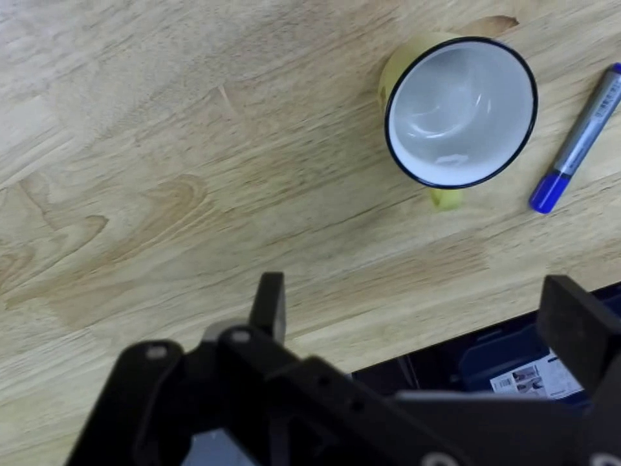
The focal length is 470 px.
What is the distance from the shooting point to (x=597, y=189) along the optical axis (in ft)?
1.36

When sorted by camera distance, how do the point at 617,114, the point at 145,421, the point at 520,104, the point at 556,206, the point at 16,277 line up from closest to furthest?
1. the point at 145,421
2. the point at 520,104
3. the point at 617,114
4. the point at 556,206
5. the point at 16,277

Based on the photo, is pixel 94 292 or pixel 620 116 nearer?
pixel 620 116

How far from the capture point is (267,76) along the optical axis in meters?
0.37

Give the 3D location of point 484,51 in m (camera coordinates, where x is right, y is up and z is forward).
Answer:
(0.110, 0.114, 0.296)

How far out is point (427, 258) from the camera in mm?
450

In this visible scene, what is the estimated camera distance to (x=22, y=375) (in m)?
0.52

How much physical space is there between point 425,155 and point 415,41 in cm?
8.1

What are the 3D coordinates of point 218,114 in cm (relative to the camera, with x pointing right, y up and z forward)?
(-7.4, 9.5, 38.4)

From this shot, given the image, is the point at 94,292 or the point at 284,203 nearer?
the point at 284,203

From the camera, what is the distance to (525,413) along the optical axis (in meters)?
0.09

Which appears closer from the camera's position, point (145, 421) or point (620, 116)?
point (145, 421)

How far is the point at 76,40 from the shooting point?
359 mm

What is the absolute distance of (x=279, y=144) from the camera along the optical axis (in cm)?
39.5

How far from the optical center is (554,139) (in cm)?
39.3

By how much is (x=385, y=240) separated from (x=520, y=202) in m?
0.12

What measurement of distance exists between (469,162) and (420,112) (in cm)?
6.4

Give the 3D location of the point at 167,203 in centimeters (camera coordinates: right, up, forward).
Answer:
(-12.6, 2.6, 42.2)

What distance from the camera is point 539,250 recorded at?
17.53 inches

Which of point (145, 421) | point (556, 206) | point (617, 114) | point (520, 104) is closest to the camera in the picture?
point (145, 421)

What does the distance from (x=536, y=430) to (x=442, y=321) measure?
41.6 cm

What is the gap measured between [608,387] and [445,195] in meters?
0.32

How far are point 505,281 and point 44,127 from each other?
1.422ft
